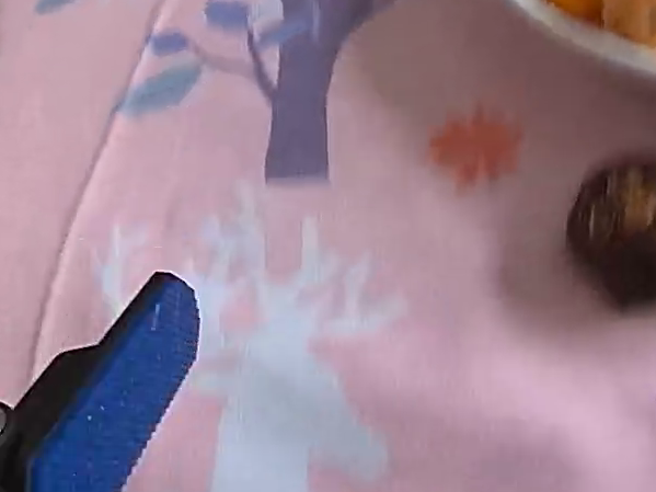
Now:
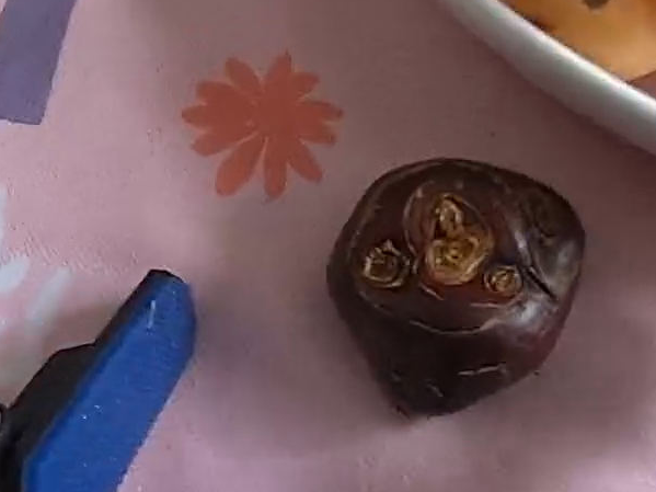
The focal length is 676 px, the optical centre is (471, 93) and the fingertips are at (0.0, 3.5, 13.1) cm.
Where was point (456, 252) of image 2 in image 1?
[641, 205]
